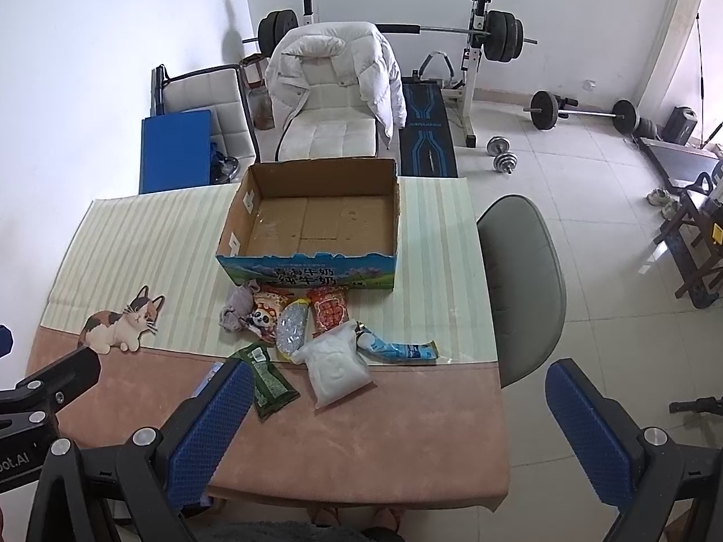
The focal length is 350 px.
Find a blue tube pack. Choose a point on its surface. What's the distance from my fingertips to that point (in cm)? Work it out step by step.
Where the fingertips would meet: pixel (406, 352), depth ≈ 12.9 cm
Blue tube pack: pixel (400, 349), depth ≈ 58.3 cm
Ahead = object depth − fingertip depth = 58.3 − 12.9 = 45.4 cm
Right of the fingertips ≈ -0.6 cm
Down from the fingertips ≈ 12.2 cm
Straight-line distance = √(ahead² + right² + down²) = √(45.4² + (-0.6)² + 12.2²) = 47.0 cm
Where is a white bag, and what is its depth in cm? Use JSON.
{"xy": [335, 366], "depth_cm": 53.0}
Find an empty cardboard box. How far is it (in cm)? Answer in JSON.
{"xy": [312, 222], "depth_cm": 75.4}
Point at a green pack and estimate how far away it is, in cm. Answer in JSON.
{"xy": [267, 380], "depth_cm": 52.7}
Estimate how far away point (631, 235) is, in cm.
167.3
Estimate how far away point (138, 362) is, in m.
0.547
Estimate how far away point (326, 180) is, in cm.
75.6
